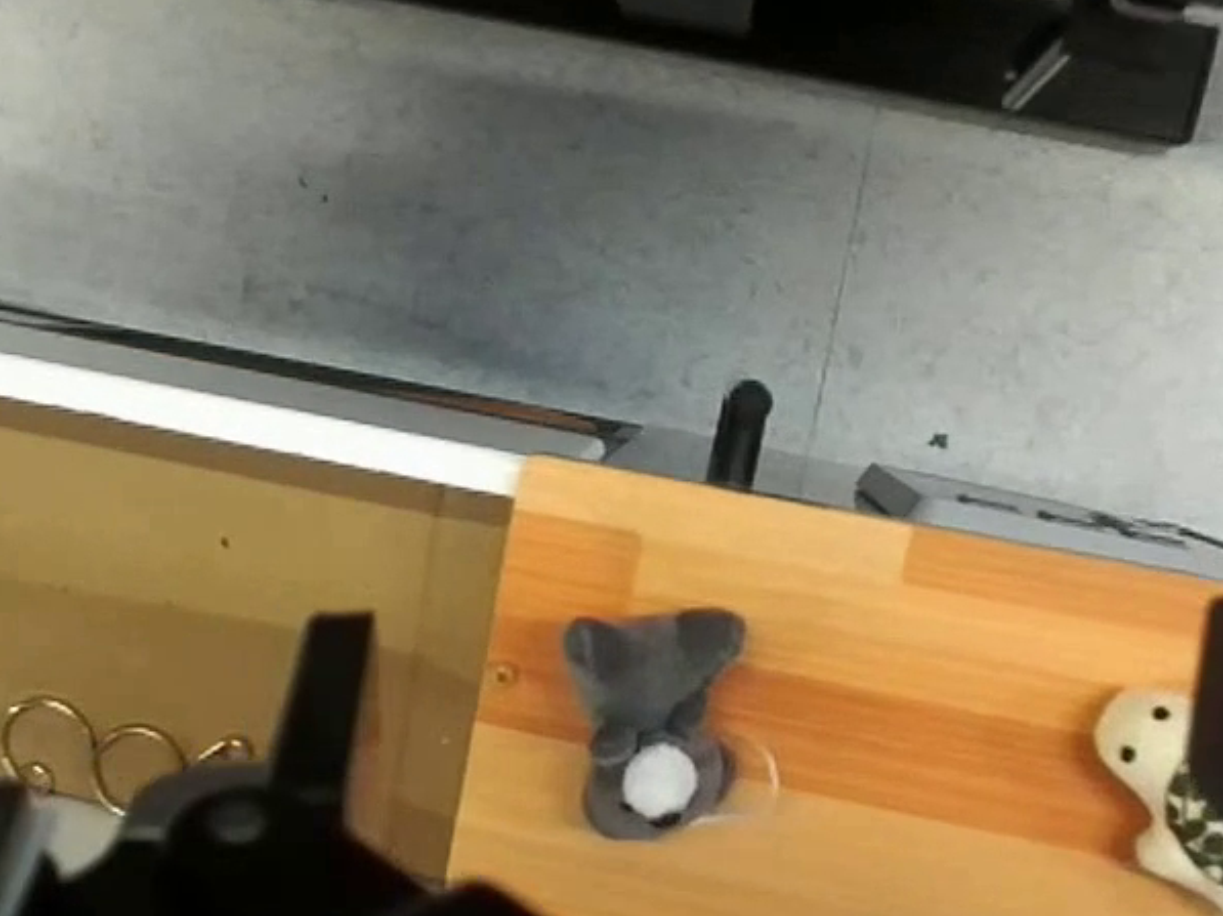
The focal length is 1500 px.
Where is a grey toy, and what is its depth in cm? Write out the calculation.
Location: (648, 664)
Edges: (652, 617), (671, 831)
Span in the image = √((671 - 652)² + (831 - 617)²) = 215 px
True span ≈ 5.9 cm
Depth = focal length · true span / span in the image = 1500 · 5.9 / 215 = 41.2 cm
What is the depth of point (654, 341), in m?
1.02
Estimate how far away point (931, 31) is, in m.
0.94
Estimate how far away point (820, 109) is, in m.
0.99
